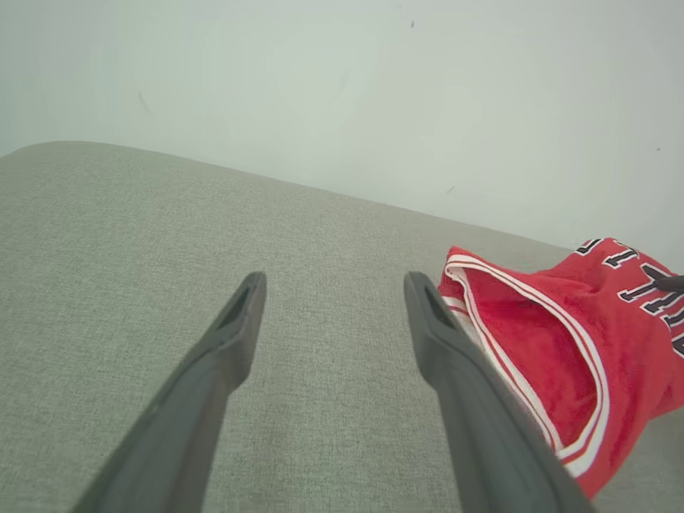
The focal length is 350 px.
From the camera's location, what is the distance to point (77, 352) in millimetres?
195

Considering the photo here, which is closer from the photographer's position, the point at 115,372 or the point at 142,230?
the point at 115,372

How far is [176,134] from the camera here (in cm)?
57.8

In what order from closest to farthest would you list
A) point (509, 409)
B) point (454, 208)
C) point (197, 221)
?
1. point (509, 409)
2. point (197, 221)
3. point (454, 208)

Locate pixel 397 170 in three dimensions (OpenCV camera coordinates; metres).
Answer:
(0.102, -0.161, 0.655)

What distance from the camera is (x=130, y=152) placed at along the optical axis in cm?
42.2

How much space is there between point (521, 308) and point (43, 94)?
738mm

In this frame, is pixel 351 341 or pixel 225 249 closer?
pixel 351 341

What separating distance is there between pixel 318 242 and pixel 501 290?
0.551ft

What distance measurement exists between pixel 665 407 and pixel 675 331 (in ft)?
0.189

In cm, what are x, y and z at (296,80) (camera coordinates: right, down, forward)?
(-7.4, -28.5, 55.3)

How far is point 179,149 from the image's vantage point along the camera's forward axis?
0.592 metres

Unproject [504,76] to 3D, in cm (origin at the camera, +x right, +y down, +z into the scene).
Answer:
(27.2, -30.3, 58.3)

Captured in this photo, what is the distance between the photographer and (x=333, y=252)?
0.338 metres

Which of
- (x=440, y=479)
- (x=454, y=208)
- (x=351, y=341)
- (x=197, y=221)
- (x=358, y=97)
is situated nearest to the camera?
(x=440, y=479)

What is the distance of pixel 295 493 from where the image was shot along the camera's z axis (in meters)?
0.178

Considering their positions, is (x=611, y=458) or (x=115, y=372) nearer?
(x=115, y=372)

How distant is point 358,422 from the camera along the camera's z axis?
8.43 inches

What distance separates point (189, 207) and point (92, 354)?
176mm

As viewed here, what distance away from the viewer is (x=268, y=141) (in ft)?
1.973

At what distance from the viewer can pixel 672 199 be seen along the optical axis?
2.487ft

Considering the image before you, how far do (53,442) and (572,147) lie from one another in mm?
824

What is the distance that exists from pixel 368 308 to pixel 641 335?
19.7 cm
